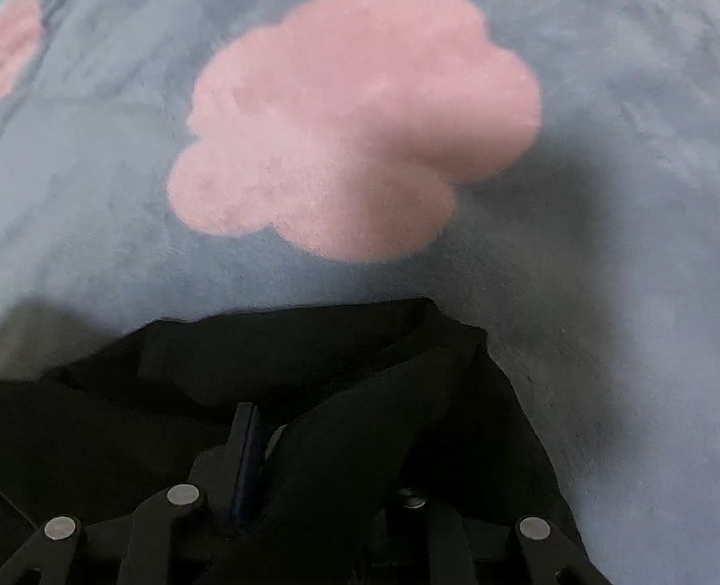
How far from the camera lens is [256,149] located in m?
0.160

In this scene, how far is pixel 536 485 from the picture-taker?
4.08 inches

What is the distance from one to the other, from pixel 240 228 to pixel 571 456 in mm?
147

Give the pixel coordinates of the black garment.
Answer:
[368,378]

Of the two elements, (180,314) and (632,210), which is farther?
(180,314)

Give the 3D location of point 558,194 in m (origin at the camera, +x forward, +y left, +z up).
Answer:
(0.129, -0.070, 0.034)

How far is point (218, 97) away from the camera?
0.170m

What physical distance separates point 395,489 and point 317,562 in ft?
0.084

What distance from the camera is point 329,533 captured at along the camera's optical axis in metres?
0.071

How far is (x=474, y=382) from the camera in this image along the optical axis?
118mm

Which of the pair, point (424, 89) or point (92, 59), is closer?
point (424, 89)

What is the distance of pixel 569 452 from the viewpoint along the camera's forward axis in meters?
0.117

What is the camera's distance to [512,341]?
127 mm

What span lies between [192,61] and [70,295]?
0.139 m

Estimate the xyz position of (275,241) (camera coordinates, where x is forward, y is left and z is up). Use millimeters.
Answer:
(151, 31, 19)

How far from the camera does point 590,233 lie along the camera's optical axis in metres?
0.125

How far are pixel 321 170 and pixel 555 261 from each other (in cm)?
9.0

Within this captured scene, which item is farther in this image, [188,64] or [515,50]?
[188,64]
